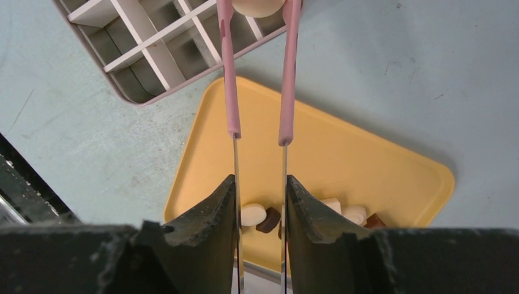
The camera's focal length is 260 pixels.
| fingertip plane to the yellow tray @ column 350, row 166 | 3.9 inches |
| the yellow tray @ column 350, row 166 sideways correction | 4.2 inches right |
